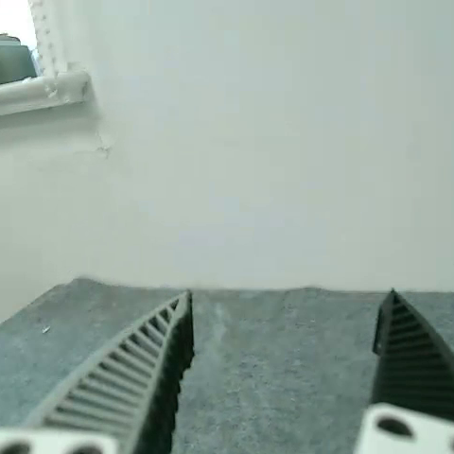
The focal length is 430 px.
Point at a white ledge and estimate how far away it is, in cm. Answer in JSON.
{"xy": [36, 94], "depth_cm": 48.3}
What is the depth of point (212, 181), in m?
0.495
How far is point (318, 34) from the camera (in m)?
0.412
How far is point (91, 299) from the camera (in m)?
0.564
